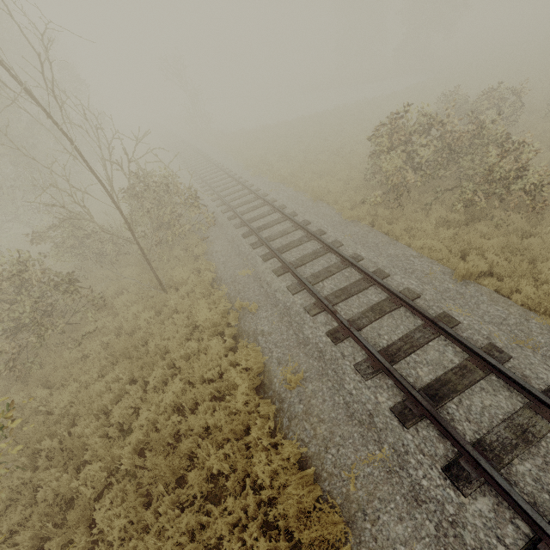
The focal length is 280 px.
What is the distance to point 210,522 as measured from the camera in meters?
4.59

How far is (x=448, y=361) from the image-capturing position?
17.6 ft

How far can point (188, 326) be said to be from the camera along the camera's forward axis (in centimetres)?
880

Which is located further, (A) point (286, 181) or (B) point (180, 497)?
(A) point (286, 181)

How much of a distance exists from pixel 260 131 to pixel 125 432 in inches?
1122

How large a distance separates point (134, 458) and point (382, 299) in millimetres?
6513

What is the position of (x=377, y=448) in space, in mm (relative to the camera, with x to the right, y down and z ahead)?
(1739, 2932, 4656)

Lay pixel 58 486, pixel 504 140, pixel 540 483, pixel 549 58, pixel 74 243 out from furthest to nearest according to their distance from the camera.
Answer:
pixel 549 58 → pixel 74 243 → pixel 504 140 → pixel 58 486 → pixel 540 483

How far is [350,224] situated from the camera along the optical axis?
406 inches

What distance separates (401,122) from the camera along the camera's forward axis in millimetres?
9656

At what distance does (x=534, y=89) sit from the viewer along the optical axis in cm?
1761

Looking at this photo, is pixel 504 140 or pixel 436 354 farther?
pixel 504 140

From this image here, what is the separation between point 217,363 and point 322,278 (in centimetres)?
370

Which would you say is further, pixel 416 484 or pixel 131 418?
pixel 131 418

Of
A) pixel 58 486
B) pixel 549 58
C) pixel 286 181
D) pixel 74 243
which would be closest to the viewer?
pixel 58 486

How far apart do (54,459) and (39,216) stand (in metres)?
13.9

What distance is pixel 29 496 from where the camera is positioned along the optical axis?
570 cm

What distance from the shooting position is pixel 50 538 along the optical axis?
17.0ft

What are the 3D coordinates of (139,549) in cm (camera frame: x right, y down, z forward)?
(-226, 457, 458)

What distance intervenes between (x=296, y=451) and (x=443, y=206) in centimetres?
973

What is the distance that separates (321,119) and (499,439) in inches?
1092

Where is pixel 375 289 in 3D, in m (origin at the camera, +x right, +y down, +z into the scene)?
(2.65, 0.38, 7.28)
